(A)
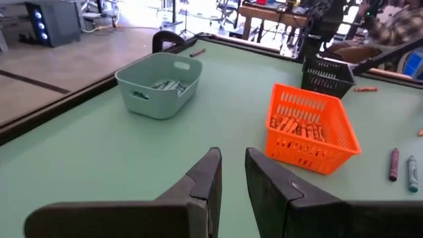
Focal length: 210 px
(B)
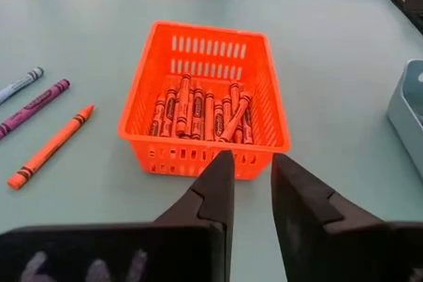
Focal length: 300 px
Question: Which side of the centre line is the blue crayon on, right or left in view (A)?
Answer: Right

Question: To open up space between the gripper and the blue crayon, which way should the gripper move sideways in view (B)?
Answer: Right

